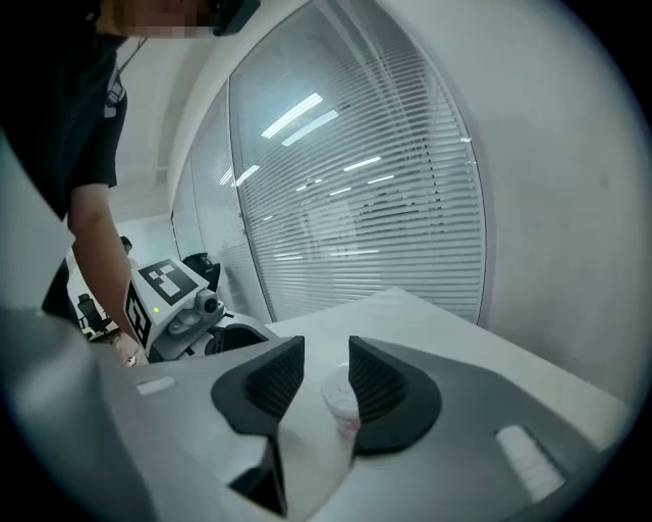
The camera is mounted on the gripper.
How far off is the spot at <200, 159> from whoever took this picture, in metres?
1.173 metres

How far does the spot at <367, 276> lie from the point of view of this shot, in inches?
22.8 inches

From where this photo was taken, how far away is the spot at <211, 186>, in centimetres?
109.4 centimetres

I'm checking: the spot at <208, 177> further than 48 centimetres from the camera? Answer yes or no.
Yes

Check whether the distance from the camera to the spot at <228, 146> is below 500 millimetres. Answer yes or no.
No

